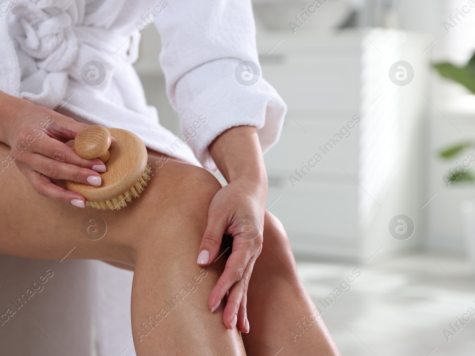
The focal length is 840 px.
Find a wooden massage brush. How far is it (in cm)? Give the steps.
Pixel: (117, 164)
Opposite edges: (103, 126), (118, 209)
Size in pixels = √((118 - 103)² + (209 - 126)²) = 84 px
Physical size ≈ 8.3 cm
Depth = focal length × physical size / size in pixels = 840 × 8.3 / 84 = 83.0 cm
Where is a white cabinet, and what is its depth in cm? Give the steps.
Pixel: (355, 152)
Opposite edges: (346, 31), (348, 258)
Size in pixels = √((348 - 346)² + (258 - 31)²) = 227 px
Physical size ≈ 78.3 cm
Depth = focal length × physical size / size in pixels = 840 × 78.3 / 227 = 289.7 cm
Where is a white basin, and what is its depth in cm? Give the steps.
Pixel: (296, 7)
Opposite edges: (254, 15), (350, 12)
Size in pixels = √((350 - 254)² + (15 - 12)²) = 96 px
Physical size ≈ 34.9 cm
Depth = focal length × physical size / size in pixels = 840 × 34.9 / 96 = 305.4 cm
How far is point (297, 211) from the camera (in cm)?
295.7
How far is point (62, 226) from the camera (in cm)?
90.6
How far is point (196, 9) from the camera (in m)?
1.068
